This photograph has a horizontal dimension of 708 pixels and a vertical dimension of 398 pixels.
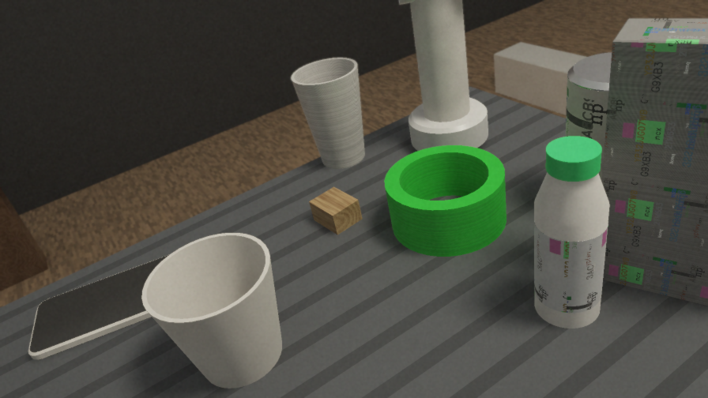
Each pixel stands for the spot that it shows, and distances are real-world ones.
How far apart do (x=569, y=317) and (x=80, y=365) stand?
36.7 centimetres

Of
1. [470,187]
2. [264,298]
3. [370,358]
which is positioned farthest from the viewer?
[470,187]

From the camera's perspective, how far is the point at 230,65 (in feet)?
9.125

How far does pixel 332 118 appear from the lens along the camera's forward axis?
0.560m

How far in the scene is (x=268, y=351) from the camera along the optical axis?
0.374 m

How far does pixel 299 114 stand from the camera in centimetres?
290.4

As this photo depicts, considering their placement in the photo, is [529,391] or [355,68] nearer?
[529,391]

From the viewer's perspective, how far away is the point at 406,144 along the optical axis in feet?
2.029

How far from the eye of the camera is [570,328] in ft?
1.203

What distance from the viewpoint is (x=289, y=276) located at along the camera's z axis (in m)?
0.466

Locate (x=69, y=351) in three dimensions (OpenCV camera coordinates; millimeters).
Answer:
(-231, 124, 440)

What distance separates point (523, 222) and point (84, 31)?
245.4cm

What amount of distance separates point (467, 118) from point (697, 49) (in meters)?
0.293

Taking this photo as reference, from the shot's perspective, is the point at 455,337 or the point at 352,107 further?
the point at 352,107

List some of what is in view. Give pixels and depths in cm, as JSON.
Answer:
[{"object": "cup", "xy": [209, 287], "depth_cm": 40.5}, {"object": "bottle", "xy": [570, 234], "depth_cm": 32.3}, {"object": "phone", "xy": [90, 311], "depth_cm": 46.4}, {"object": "block", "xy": [336, 210], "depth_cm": 49.6}]

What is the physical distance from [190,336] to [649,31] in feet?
1.051

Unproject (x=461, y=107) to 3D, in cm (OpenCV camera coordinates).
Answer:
(11.2, -9.6, 56.5)

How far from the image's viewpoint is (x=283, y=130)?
2777 mm
